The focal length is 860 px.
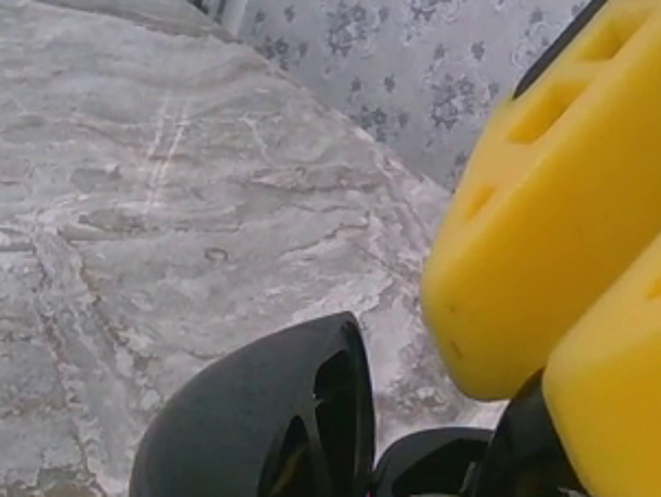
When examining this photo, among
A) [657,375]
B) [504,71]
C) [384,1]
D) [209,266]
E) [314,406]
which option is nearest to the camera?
[657,375]

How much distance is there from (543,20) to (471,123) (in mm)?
101

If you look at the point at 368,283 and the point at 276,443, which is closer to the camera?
the point at 276,443

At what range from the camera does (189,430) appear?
7.0cm

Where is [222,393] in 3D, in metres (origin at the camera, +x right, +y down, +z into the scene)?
(-0.009, 0.012, 0.074)

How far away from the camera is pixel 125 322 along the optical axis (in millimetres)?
399

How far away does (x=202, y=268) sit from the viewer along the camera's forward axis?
0.454m

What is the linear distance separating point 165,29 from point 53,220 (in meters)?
0.285

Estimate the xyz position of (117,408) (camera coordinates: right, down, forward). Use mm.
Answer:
(-86, 65, 356)

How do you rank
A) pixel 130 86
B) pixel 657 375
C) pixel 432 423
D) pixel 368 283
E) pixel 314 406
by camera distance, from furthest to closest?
pixel 130 86
pixel 368 283
pixel 432 423
pixel 314 406
pixel 657 375

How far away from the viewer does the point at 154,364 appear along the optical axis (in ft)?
1.260

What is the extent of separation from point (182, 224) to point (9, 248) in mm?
96

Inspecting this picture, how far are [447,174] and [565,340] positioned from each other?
0.679 metres

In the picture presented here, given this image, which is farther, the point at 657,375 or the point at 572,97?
the point at 572,97

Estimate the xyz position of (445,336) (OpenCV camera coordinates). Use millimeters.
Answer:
(12, 9, 89)

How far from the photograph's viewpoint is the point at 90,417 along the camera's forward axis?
34.7 centimetres

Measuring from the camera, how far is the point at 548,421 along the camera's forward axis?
0.212 feet

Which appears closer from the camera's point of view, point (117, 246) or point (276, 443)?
point (276, 443)

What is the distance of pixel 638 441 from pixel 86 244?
40.3 cm

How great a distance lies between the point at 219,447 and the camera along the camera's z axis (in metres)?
0.067

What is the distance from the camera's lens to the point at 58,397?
350mm

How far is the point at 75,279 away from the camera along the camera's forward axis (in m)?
0.411

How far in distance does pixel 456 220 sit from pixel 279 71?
0.622m
